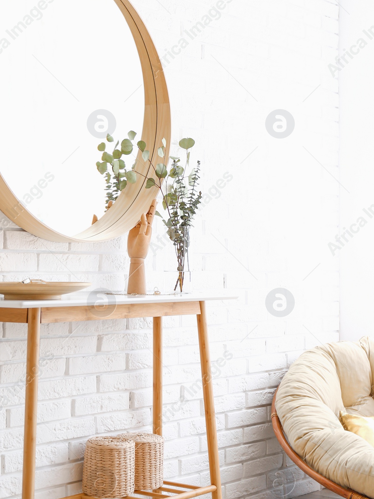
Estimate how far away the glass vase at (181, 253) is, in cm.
237.7
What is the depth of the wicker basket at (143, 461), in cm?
215.8
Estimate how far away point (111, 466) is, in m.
2.070
